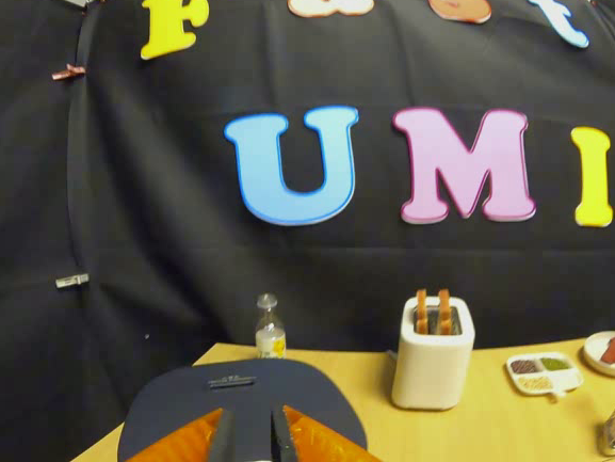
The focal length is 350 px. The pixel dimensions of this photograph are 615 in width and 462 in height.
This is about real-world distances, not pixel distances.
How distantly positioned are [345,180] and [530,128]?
1.728ft

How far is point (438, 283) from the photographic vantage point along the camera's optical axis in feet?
2.619

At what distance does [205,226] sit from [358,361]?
1.809ft

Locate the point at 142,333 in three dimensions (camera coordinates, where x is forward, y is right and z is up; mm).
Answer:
(899, -494, -352)

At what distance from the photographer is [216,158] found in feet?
2.814

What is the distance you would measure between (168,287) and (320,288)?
1.437ft

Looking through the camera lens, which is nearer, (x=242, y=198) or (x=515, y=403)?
(x=515, y=403)

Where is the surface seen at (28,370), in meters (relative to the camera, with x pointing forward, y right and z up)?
(0.585, -0.706, -0.406)

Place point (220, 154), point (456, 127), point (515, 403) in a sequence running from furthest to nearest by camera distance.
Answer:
point (220, 154), point (456, 127), point (515, 403)

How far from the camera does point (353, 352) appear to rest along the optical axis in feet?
2.806

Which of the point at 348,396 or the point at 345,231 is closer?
the point at 348,396

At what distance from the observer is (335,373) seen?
683 millimetres

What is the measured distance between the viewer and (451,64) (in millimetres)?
727

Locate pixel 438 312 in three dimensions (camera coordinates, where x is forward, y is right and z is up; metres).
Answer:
(0.567, 0.241, -0.159)

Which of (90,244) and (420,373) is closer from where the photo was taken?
(420,373)

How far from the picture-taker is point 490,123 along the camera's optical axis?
725 millimetres

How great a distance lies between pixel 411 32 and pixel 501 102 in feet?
1.002

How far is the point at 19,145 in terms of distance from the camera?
0.661 m

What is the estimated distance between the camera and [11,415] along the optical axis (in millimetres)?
481

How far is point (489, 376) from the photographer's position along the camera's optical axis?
0.584m

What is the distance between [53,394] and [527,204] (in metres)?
1.384

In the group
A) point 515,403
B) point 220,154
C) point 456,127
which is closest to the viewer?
point 515,403

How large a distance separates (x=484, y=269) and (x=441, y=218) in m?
0.185
